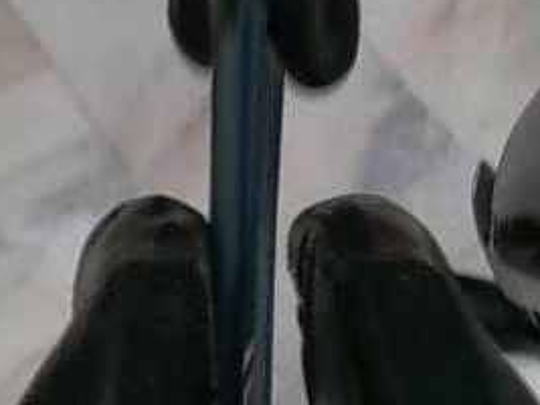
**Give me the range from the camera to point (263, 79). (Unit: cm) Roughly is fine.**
approximately 11 cm

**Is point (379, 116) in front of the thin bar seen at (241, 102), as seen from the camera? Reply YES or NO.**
NO

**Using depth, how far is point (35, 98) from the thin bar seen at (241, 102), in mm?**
approximately 949 mm

